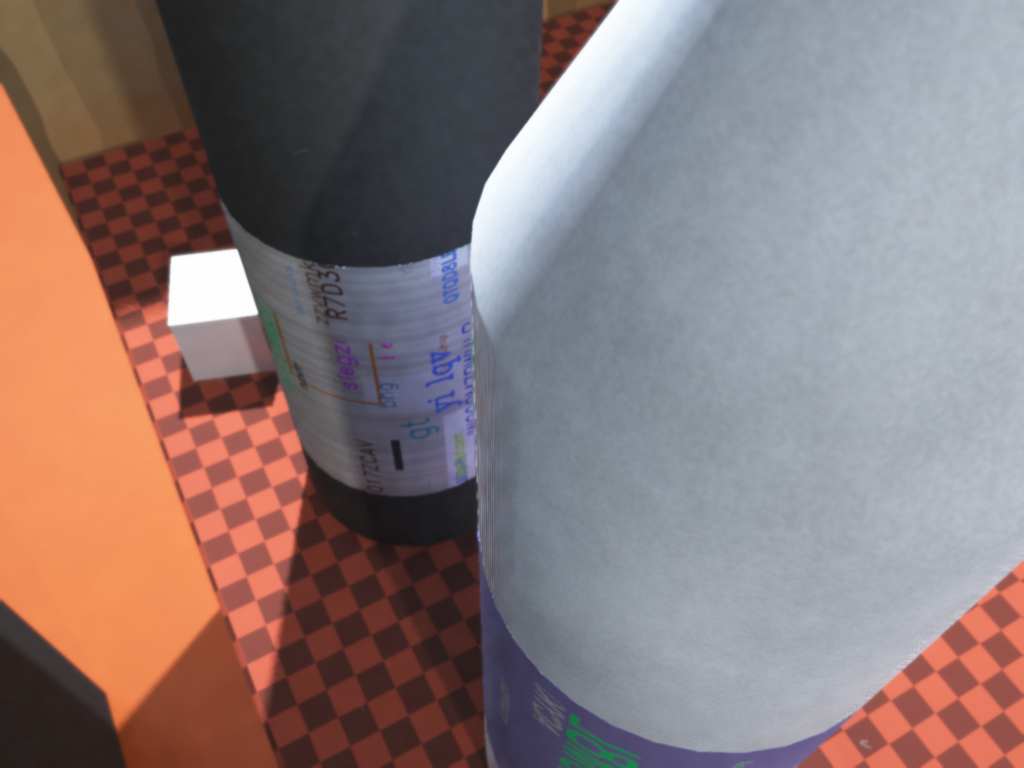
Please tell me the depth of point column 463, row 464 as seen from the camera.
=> Approximately 12.1 in.
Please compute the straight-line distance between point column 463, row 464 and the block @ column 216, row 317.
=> Around 5.1 in, point to point.
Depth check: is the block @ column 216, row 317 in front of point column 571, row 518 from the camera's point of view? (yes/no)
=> no
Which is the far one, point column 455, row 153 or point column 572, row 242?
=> point column 455, row 153
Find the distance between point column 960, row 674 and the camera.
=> About 12.6 in from the camera.
